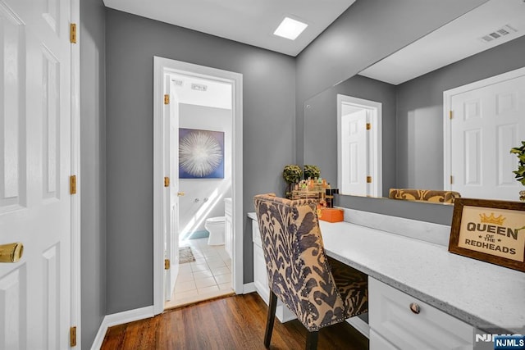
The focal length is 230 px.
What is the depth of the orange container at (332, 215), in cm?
188.9
